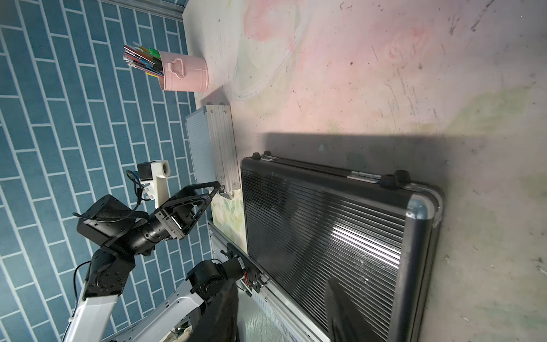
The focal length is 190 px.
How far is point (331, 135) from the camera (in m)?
0.269
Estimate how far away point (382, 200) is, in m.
0.167
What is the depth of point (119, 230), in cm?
34.5
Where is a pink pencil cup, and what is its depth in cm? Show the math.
Position in the image: (185, 69)
Endpoints: (163, 71), (207, 72)
Apparent span = sqrt((207 - 163)**2 + (72 - 71)**2) = 44 px
Physical span ~ 11.1 cm
Distance = focal length * physical span / apparent span = 190 * 11.1 / 44 = 47.9 cm
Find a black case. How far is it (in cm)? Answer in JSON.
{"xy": [331, 223], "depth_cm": 21.6}
